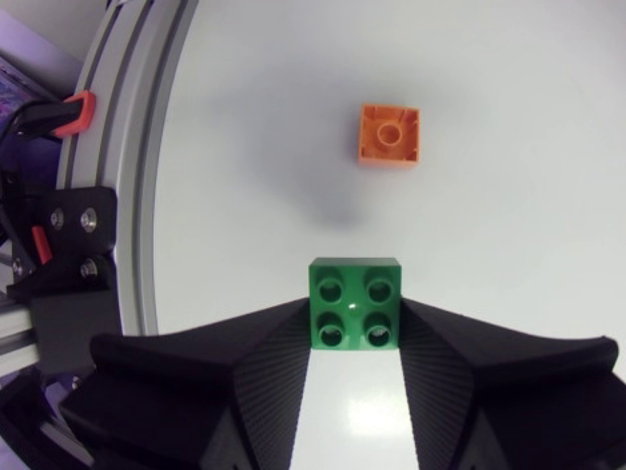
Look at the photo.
<question>Distance of the orange brick seen at x=387, y=136 from the lens?
A: 15.8 cm
B: 8.7 cm</question>
<answer>A</answer>
<question>Judging by the image, how wide do you think the orange brick seen at x=387, y=136 is?
A: 14.8 cm
B: 6.9 cm
C: 3.2 cm
D: 1.5 cm</question>
<answer>C</answer>
<question>How far off is the green brick seen at x=354, y=303 from whoever took this picture?
A: 9.7 cm
B: 20.3 cm</question>
<answer>A</answer>
